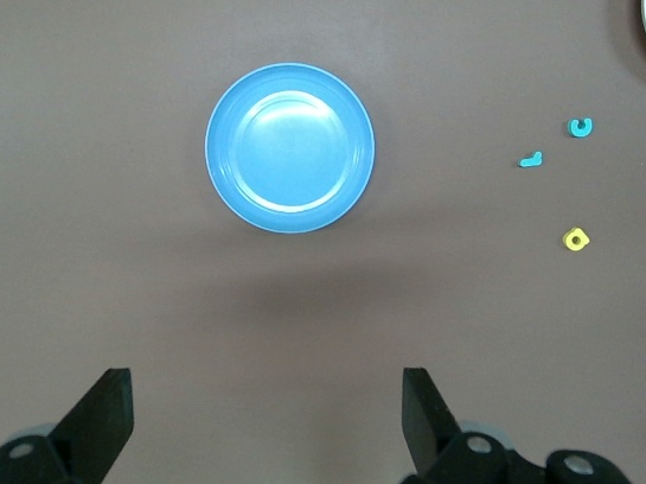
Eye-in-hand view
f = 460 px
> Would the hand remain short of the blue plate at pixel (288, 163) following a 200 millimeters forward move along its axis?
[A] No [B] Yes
[B]
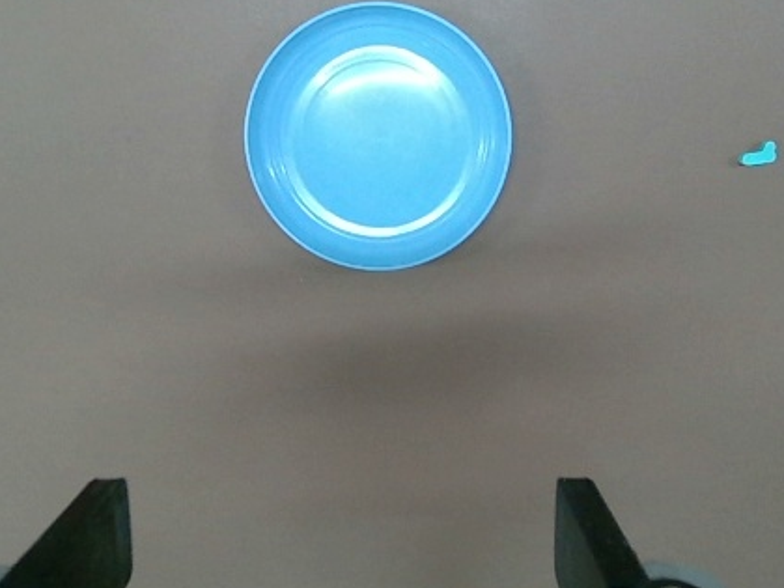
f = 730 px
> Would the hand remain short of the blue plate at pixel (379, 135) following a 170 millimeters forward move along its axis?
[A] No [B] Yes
[B]
